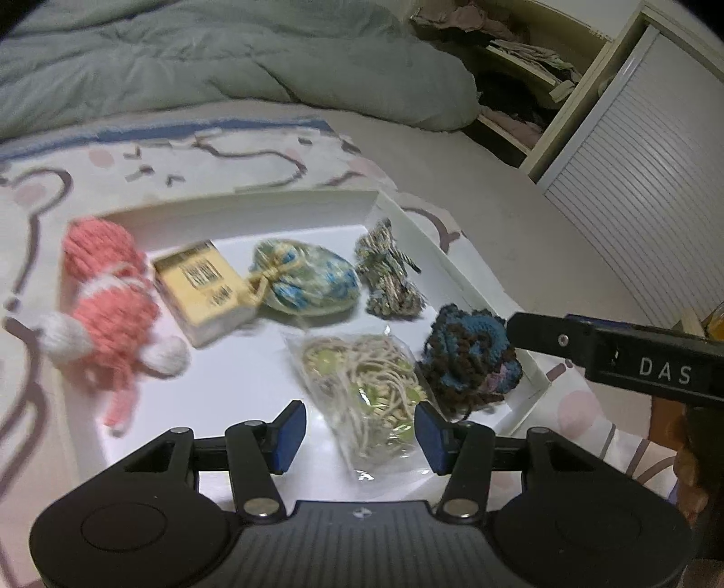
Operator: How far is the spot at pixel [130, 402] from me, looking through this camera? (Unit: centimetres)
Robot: I'd say 16.6 cm.
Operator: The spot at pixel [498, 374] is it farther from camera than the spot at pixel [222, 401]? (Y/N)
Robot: Y
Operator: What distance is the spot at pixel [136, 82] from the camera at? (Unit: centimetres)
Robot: Looks like 36.3 cm.
